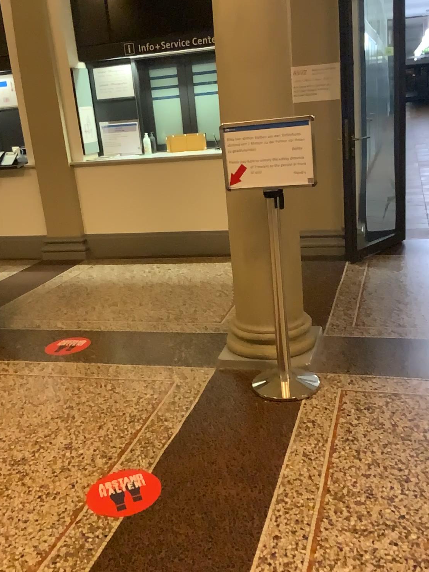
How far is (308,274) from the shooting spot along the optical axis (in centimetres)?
495

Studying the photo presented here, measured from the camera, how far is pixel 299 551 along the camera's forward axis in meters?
2.06

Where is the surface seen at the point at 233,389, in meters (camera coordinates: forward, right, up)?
(3.23, 0.10, -0.54)

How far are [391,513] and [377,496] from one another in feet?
0.34

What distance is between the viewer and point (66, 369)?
368cm

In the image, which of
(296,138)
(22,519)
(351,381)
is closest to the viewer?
(22,519)

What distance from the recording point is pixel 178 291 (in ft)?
16.0

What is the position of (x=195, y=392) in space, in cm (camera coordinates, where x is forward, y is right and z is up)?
(324, -10, -56)

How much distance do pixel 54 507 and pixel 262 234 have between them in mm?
1674

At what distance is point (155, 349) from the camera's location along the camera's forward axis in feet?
12.7

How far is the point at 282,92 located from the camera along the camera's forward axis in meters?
3.08

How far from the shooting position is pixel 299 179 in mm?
2839

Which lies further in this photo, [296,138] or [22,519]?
[296,138]

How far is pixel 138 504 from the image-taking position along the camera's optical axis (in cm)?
235

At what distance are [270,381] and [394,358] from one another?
2.45 ft

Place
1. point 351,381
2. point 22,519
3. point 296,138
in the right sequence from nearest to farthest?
point 22,519 < point 296,138 < point 351,381

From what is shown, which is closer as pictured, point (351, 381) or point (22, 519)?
point (22, 519)

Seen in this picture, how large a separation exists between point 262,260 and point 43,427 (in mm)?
1407

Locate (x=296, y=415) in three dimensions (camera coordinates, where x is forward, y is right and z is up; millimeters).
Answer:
(2913, 389, -612)

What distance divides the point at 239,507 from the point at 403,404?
1053 mm

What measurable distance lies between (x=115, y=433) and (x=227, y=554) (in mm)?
1003

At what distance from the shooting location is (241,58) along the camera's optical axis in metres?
3.04
